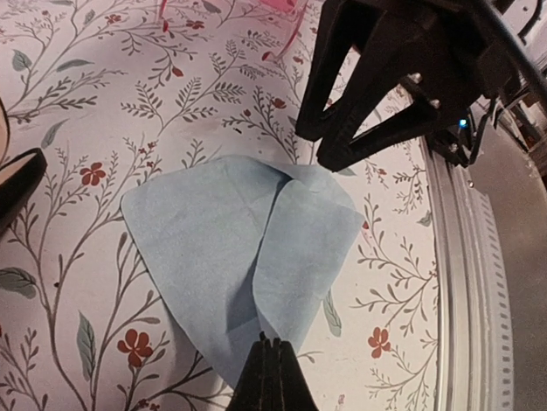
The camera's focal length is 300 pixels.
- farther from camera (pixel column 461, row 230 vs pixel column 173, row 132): pixel column 461, row 230
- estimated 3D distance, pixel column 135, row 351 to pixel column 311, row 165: 15.4 centimeters
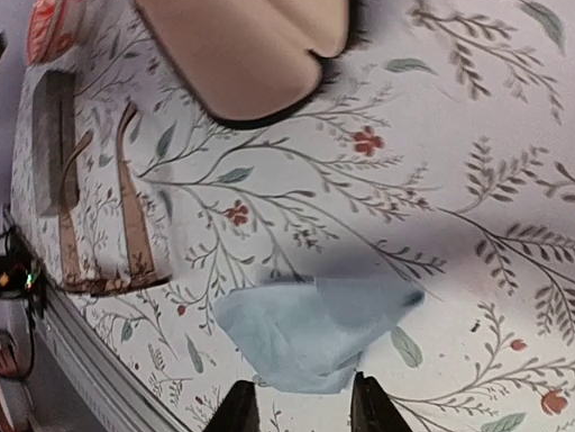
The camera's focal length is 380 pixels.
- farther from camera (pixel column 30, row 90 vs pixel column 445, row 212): pixel column 30, row 90
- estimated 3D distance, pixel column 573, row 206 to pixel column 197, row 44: 18.9 centimeters
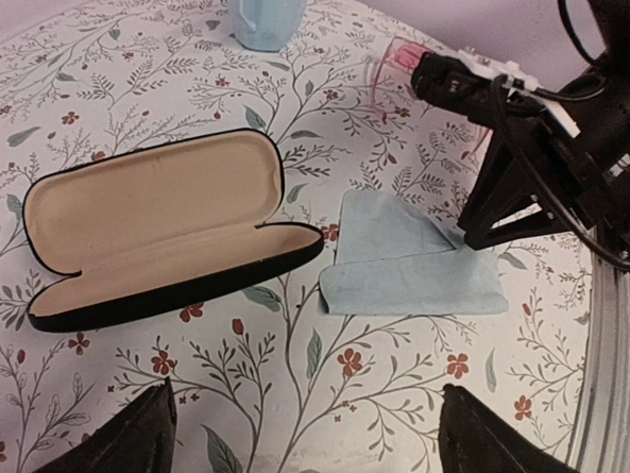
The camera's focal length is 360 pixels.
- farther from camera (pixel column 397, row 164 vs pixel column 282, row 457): pixel column 397, row 164
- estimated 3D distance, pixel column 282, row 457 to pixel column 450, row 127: 34.2 centimeters
